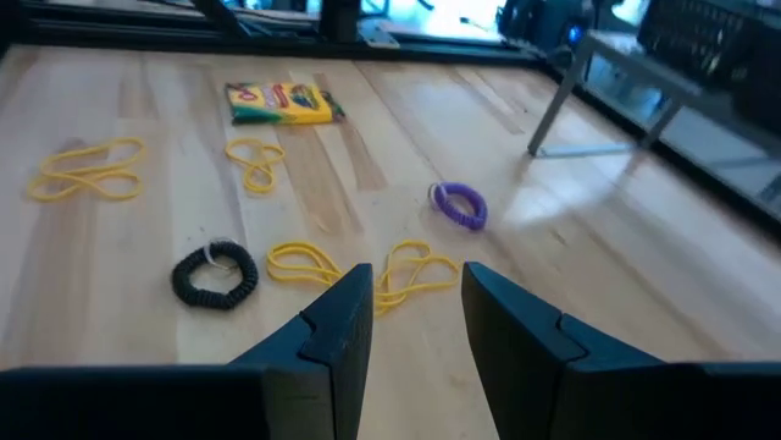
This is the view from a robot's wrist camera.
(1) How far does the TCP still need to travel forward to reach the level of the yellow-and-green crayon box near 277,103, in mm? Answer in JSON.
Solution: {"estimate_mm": 325}
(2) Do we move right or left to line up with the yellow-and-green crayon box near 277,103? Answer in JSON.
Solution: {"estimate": "left"}
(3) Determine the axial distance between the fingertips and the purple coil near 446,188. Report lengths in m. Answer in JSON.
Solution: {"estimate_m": 0.25}
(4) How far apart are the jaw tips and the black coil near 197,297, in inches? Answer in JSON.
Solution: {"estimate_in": 7}
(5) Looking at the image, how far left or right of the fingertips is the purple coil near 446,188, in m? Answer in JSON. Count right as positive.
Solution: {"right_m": 0.04}
